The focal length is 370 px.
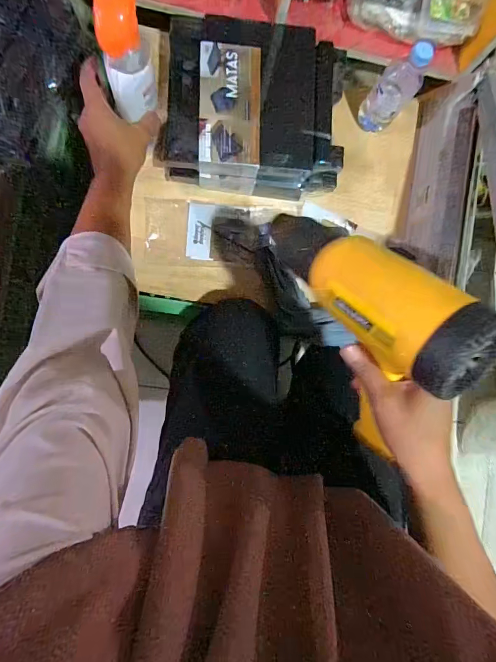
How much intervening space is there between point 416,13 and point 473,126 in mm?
185

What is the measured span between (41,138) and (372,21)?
554mm

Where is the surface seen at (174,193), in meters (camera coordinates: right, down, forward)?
(-0.111, -0.207, 0.554)

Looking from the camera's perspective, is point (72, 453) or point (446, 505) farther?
point (446, 505)

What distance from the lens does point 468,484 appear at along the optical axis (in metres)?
1.01

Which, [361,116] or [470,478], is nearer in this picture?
[361,116]

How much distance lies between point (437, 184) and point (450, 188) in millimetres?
22

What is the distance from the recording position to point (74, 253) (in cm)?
32.7

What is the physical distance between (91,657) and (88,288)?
0.24 m

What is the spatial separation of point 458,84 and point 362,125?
0.14 m

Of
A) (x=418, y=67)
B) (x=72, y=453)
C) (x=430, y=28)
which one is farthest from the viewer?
(x=430, y=28)

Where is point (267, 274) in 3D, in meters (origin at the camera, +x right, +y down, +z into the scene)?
(0.029, -0.085, 0.548)

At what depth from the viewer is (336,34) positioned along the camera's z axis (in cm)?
55.4

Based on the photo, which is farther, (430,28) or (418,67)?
(430,28)

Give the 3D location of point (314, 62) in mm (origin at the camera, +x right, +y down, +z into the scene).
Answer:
(93, -377, 516)

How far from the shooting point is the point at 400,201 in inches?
24.01

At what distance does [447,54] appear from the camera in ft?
1.89

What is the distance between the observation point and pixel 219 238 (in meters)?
0.56

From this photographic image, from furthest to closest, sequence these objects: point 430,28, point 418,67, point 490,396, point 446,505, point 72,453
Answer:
1. point 490,396
2. point 430,28
3. point 418,67
4. point 446,505
5. point 72,453

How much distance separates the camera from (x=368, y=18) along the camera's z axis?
543mm

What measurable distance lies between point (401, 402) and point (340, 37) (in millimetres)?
562

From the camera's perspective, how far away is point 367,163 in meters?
0.61

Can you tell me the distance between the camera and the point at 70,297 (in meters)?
0.29
